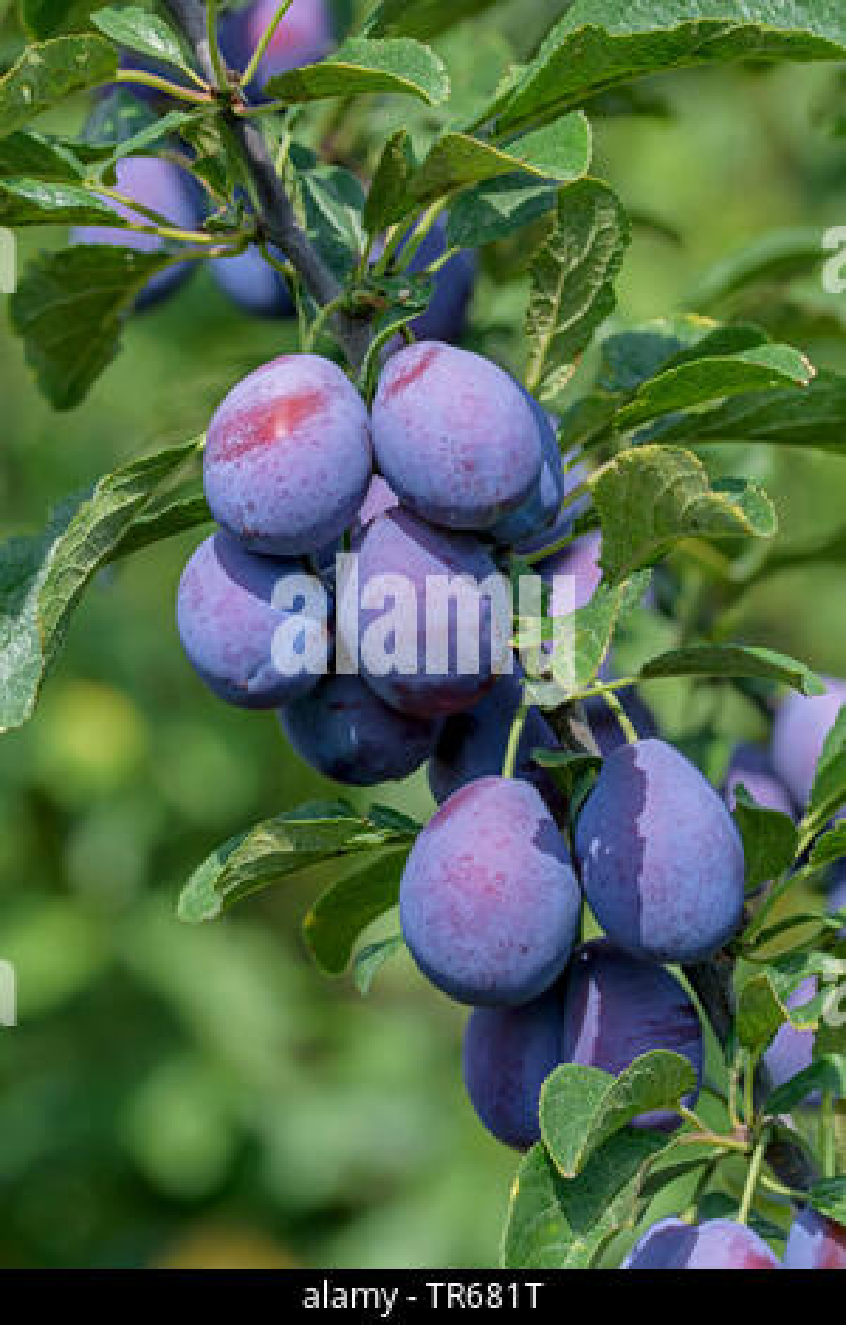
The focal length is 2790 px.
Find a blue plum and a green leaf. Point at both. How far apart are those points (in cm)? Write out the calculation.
Blue plum: pixel (661, 855), depth ≈ 57.4 cm
Green leaf: pixel (286, 855), depth ≈ 59.9 cm
Offset in the image plane ≈ 7.8 cm
Depth offset = 59.9 - 57.4 = 2.5 cm
Total distance = √(offset in the image plane² + depth offset²) = √(7.8² + 2.5²) = 8.2 cm
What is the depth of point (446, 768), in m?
0.622
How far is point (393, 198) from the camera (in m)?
0.602
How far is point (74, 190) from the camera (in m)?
0.611
